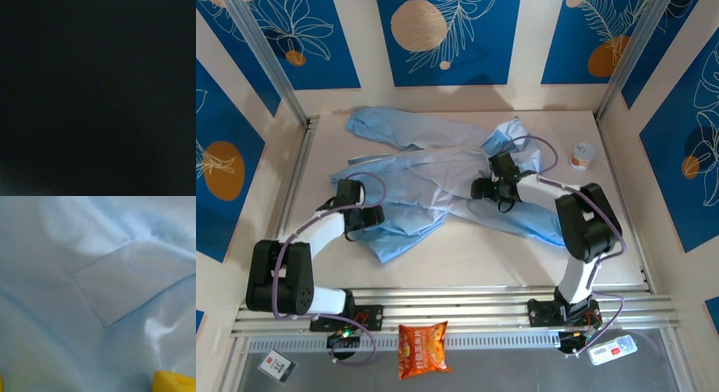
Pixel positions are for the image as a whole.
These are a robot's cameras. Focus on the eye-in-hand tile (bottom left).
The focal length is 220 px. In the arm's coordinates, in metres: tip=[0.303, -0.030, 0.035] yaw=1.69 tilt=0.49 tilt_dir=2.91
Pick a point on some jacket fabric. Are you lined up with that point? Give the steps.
Jacket fabric: at (79, 351)
Going straight down, the gripper lands at: (75, 379)
Gap right in the image ≈ 0.002 m
Gap up in the image ≈ 0.012 m
Image right, in the arm's axes = (cos(yaw), sin(yaw)) = (cos(1.69), sin(1.69)) = (-0.119, 0.993)
Image up, in the arm's axes = (-sin(yaw), cos(yaw)) = (-0.993, -0.119)
Move = gap right × image right + gap up × image up = 0.002 × (-0.119, 0.993) + 0.012 × (-0.993, -0.119) = (-0.012, 0.001) m
Target = tip + move = (0.303, -0.030) + (-0.012, 0.001) = (0.291, -0.029) m
Distance to move = √((-0.012)² + 0.001²) = 0.012 m
Lined up (within 0.02 m)? 0.012 < 0.02, so yes
